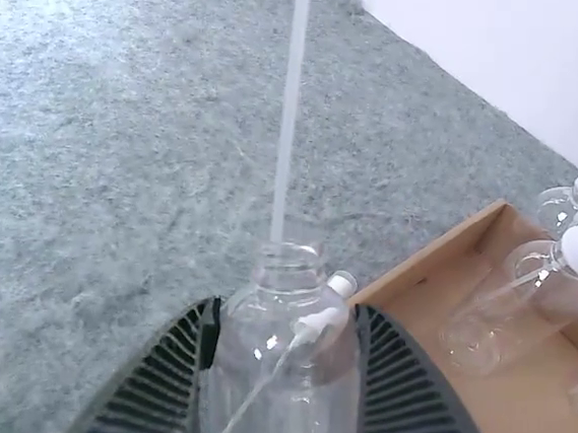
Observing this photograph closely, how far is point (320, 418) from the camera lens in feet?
0.41

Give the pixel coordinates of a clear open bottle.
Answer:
(280, 383)

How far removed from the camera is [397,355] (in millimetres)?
103

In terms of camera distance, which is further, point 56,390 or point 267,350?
point 56,390

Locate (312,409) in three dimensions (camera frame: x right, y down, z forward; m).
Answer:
(0.006, 0.052, 0.123)

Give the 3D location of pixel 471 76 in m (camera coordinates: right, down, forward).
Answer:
(0.186, -0.143, 0.463)

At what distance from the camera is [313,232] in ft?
1.04

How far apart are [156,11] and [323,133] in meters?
0.21

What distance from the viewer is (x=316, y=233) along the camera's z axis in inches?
12.46

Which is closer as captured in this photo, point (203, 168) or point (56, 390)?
point (56, 390)

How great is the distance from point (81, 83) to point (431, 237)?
0.29 metres

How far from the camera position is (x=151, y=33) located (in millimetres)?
422

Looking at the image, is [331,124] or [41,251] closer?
[41,251]

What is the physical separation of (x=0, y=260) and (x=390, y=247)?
0.790 feet

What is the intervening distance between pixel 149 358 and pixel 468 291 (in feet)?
0.85

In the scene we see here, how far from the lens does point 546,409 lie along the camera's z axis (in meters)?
0.27

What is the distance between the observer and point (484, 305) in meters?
0.28

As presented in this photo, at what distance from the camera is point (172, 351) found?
10.2cm
